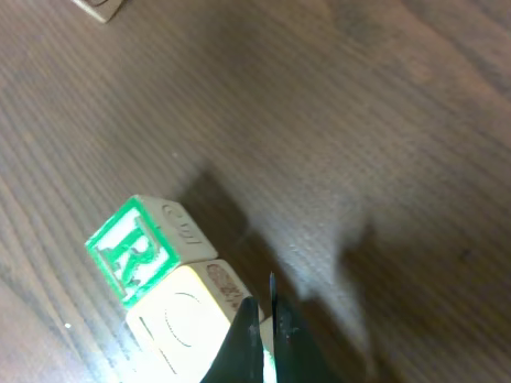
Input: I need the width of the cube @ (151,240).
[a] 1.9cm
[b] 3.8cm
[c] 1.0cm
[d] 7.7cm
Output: b
